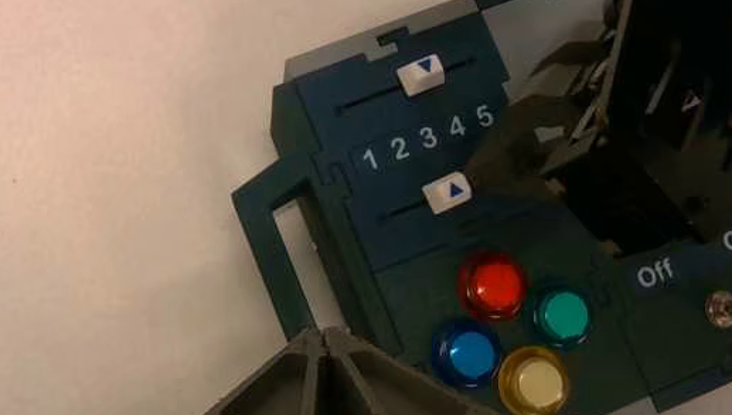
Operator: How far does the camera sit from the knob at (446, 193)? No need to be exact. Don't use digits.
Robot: Eleven inches.
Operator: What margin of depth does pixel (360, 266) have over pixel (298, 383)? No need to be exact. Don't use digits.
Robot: Seven inches.
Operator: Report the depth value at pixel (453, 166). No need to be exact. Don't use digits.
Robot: Twelve inches.
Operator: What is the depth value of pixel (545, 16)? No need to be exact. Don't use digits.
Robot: Thirteen inches.
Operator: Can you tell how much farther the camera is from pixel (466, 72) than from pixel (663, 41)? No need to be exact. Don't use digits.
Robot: Five inches.
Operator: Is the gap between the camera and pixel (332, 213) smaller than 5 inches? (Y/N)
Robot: N.
